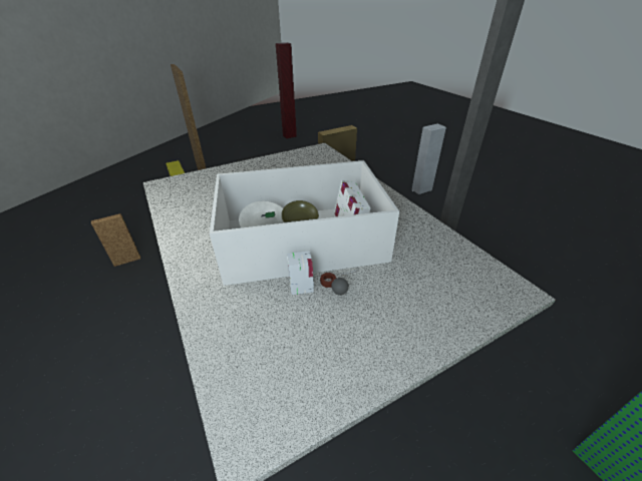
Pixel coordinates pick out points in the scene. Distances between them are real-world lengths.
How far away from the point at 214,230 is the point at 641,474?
1.669 meters

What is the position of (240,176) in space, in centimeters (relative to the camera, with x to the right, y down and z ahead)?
(-32.1, -25.3, 130.7)

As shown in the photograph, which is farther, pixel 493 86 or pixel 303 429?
pixel 493 86

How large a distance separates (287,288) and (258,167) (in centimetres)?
95.3

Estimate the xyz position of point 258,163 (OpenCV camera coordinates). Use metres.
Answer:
(-0.358, -0.438, 1.876)

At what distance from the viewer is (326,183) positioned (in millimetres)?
1401

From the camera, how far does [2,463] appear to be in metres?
1.342

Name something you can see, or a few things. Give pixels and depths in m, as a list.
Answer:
- box (300, 272): 1.025 m
- bowl (299, 211): 1.309 m

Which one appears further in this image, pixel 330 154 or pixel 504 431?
pixel 330 154

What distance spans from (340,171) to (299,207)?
0.240 metres

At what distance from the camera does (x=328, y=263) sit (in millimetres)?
1148

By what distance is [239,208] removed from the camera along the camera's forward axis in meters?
1.394

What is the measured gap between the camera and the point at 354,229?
1080mm

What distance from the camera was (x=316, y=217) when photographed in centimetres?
127.9

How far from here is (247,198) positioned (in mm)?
1372

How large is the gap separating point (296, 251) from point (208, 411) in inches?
20.31

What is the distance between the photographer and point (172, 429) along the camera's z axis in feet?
4.720

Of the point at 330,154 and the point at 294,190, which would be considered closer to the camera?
the point at 294,190
